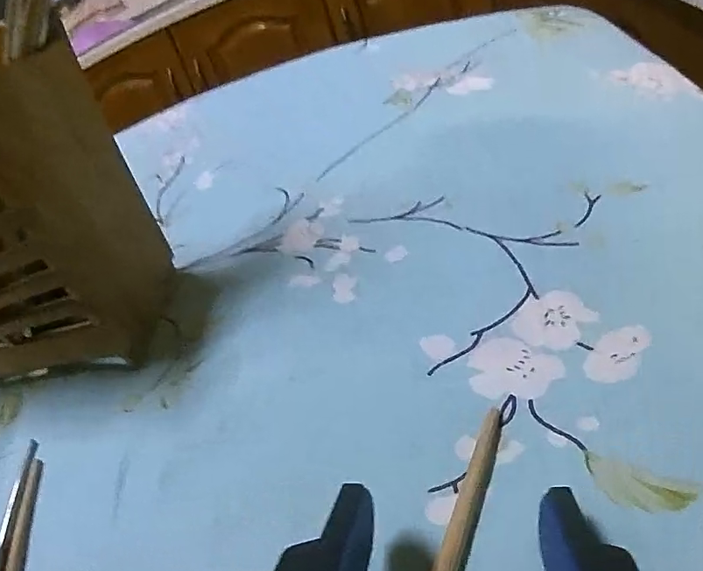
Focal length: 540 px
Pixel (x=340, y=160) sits two hundred eighty-nine millimetres from the camera.
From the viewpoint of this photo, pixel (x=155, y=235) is two hundred forty-seven millimetres away.
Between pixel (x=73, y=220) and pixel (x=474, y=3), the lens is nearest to pixel (x=73, y=220).
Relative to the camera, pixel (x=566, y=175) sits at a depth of two hundred nineteen millimetres.
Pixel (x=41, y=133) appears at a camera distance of one hundred seventy-six millimetres.
